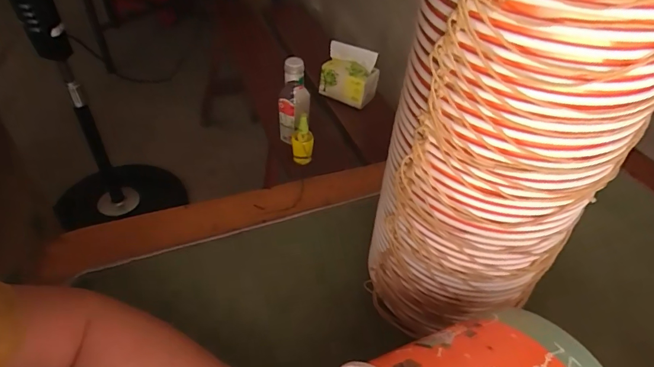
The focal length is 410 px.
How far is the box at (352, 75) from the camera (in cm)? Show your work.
Edge pixels: (357, 46), (341, 102)
Physical span ≈ 15.2 cm
Apparent span = √((357 − 341)² + (102 − 46)²) = 58 px
Distance = focal length × physical span / apparent span = 410 × 15.2 / 58 = 107.4 cm
